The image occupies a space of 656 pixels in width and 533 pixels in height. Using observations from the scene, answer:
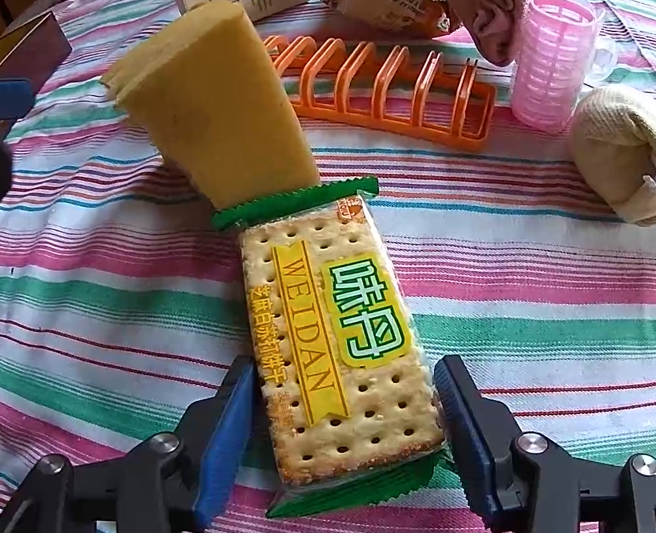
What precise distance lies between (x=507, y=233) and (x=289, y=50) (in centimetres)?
14.3

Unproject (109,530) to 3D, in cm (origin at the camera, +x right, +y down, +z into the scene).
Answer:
(-8.2, 9.7, 10.9)

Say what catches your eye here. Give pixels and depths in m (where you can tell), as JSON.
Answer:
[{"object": "yellow sponge", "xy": [216, 99], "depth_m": 0.119}, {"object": "orange rack", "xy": [387, 88]}, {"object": "cracker pack", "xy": [340, 349], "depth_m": 0.113}]

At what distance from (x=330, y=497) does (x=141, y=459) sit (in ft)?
0.184

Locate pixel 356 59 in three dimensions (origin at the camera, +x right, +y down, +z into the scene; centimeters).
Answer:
(1.3, -10.0, 17.7)

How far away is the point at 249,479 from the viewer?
112 mm

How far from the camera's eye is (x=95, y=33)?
329 mm

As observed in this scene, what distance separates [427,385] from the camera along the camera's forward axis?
106 mm

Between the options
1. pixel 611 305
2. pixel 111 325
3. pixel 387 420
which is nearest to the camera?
pixel 387 420

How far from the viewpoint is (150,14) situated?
0.318m

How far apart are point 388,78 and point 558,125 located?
8.7cm

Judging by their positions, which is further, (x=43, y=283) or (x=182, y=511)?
(x=43, y=283)

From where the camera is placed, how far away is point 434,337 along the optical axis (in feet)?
0.421

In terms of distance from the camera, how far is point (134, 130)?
21.3 cm

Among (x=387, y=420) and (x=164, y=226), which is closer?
(x=387, y=420)

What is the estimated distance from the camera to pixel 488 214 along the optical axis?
0.150 m

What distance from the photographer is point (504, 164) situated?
16.3 centimetres

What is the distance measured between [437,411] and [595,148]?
11.9 cm
